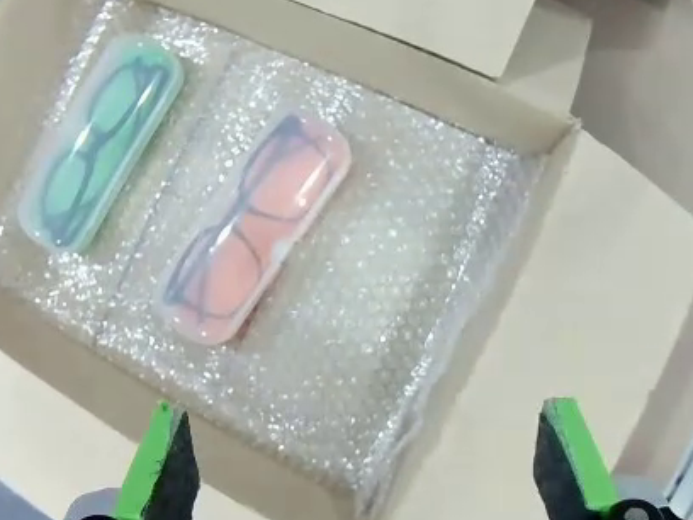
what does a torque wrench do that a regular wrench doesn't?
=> It lets you tighten a fastener to a specific torque.
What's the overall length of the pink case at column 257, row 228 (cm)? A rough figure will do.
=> about 17 cm
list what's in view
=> Glasses cases with glasses inside, bubble wrap, an open cardboard box and the gripper's green and black fingers.
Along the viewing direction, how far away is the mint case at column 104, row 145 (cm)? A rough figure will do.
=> about 42 cm
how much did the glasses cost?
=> I can't tell the price of the glasses from a photo.
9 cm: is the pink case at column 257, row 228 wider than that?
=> no
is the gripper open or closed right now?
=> It's open
